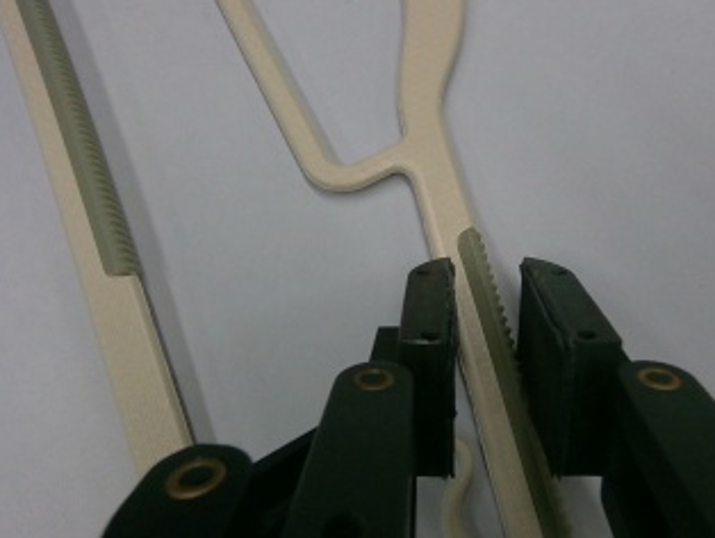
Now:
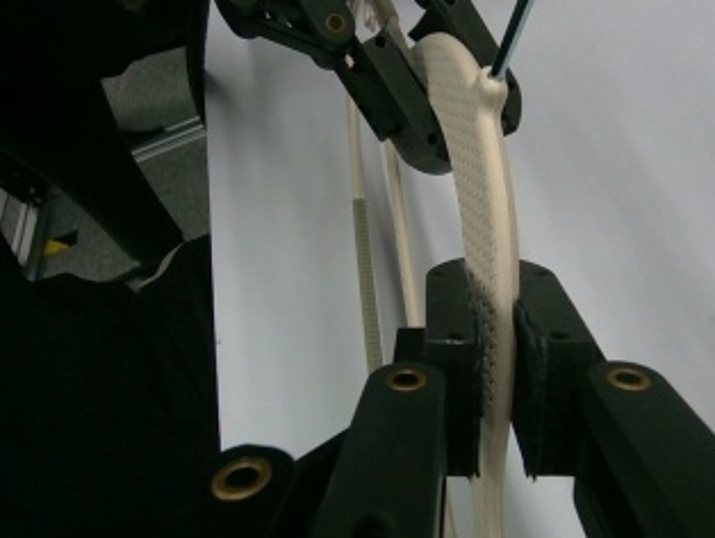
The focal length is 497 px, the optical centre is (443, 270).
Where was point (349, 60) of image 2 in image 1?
moved
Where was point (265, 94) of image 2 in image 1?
out of view
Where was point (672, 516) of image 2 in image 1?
on the gripper
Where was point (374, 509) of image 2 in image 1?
on the gripper
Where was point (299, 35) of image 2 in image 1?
moved
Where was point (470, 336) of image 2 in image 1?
on the gripper
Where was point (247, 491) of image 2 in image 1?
on the gripper
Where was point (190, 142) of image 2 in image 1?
out of view
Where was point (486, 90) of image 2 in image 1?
moved
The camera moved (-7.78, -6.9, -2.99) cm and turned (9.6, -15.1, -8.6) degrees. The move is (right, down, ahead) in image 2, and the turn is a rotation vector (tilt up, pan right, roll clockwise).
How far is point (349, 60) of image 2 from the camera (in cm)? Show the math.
Match in image 1: it moved, so can't triangulate
Depth by eye ≈ 12.2 cm
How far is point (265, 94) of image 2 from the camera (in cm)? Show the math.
Match in image 1: out of view, so can't triangulate
Depth by eye ≈ 30.1 cm
